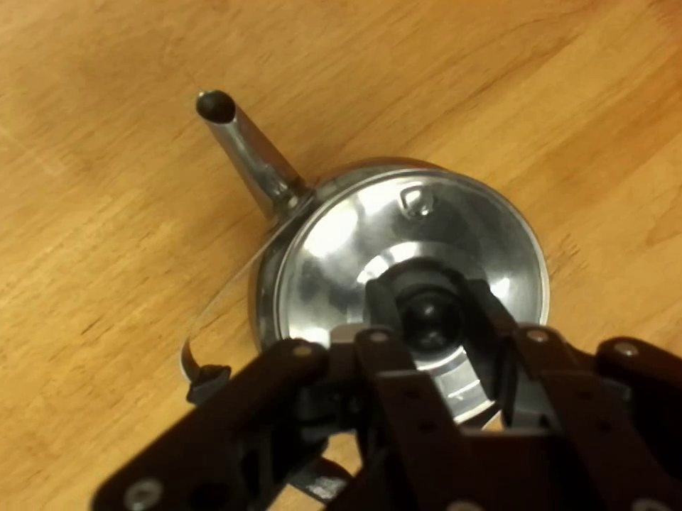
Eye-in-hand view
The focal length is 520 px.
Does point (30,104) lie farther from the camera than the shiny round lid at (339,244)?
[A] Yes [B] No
[A] Yes
